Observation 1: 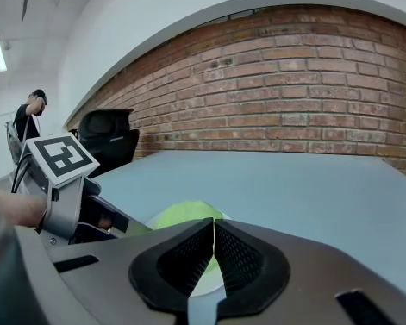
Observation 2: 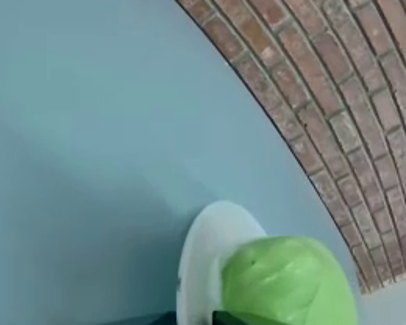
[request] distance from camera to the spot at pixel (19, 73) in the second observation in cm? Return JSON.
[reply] {"answer_cm": 10.4}
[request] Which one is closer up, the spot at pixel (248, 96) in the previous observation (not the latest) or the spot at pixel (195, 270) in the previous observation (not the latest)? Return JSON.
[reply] {"answer": "spot at pixel (195, 270) in the previous observation (not the latest)"}
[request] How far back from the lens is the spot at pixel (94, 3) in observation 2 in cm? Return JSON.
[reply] {"answer_cm": 20.4}
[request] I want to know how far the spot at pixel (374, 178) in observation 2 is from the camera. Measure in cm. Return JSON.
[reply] {"answer_cm": 58.3}
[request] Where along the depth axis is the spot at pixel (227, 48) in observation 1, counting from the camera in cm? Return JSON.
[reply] {"answer_cm": 46.7}
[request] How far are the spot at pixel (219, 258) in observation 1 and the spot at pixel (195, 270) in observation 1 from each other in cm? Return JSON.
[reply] {"answer_cm": 2.4}
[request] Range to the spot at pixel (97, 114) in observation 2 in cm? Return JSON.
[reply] {"answer_cm": 13.6}
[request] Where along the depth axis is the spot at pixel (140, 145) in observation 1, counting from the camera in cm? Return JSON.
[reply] {"answer_cm": 98.7}
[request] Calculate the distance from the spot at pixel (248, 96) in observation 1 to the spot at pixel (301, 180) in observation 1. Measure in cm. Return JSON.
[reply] {"answer_cm": 40.7}
